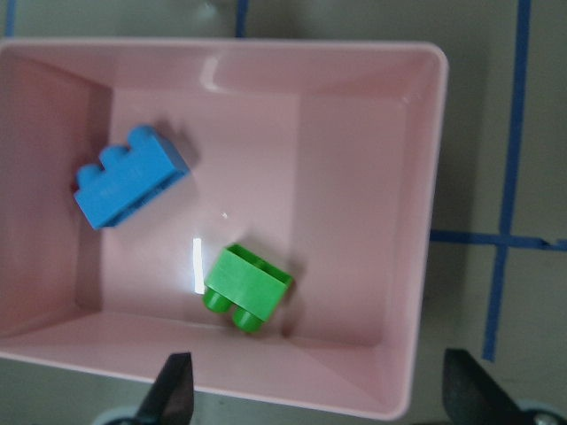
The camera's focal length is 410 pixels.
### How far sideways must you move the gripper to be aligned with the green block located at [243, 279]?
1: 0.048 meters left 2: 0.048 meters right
1

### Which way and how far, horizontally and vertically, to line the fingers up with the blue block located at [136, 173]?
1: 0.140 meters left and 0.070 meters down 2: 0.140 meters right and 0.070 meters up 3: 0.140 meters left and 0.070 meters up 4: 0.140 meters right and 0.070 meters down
3

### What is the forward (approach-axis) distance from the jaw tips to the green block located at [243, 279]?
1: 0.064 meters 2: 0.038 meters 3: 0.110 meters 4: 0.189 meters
4

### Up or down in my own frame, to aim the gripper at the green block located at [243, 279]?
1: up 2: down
2

